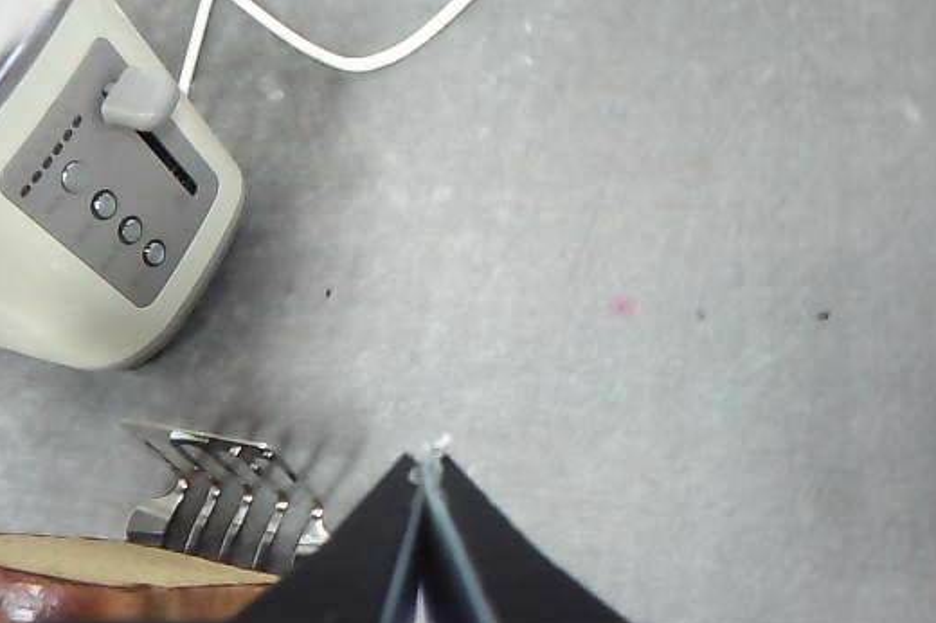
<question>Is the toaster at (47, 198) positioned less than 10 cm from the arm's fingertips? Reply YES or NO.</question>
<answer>NO</answer>
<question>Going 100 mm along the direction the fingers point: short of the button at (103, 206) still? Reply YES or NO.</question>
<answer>YES</answer>
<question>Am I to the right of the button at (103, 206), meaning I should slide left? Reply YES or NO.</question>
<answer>YES</answer>
